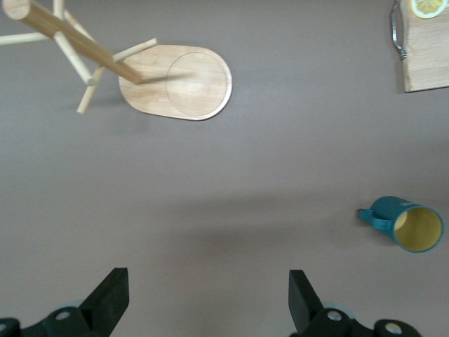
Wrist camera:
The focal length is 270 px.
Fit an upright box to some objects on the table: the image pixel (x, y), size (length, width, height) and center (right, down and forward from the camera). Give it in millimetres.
- blue mug: [417, 228], [114, 85, 86], [329, 93, 495] mm

